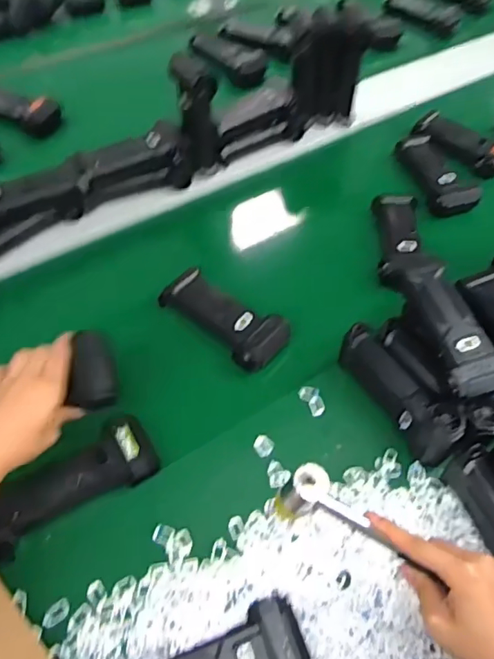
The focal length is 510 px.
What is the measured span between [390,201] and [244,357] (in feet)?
1.10

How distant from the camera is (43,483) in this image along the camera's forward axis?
0.56m

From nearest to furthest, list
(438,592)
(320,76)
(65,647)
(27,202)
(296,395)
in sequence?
(438,592), (65,647), (296,395), (27,202), (320,76)

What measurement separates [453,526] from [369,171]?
648 mm

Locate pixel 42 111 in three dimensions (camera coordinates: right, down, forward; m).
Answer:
(-0.322, -0.341, 0.861)

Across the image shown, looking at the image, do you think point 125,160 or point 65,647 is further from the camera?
point 125,160

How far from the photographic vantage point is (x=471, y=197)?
29.69 inches

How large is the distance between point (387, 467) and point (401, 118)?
0.63 m

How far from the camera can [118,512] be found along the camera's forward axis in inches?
19.21

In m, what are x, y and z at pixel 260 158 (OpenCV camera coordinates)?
(0.024, -0.268, 0.839)

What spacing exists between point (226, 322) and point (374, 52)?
32.24 inches

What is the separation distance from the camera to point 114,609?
434 millimetres

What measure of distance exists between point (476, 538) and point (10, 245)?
0.64 meters

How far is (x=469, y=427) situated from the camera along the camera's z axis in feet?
1.55

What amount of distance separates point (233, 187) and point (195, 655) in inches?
26.44

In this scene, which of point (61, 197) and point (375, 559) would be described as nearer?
point (375, 559)

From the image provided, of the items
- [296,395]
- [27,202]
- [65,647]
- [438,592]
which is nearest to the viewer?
[438,592]

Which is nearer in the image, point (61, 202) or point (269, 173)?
point (61, 202)

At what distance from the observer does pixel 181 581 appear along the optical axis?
0.45 metres

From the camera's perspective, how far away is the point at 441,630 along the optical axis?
0.35 meters

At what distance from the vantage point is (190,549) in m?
0.46

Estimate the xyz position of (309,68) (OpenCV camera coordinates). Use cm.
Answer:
(10.0, -40.8, 84.0)

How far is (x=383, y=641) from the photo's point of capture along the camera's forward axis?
414 mm
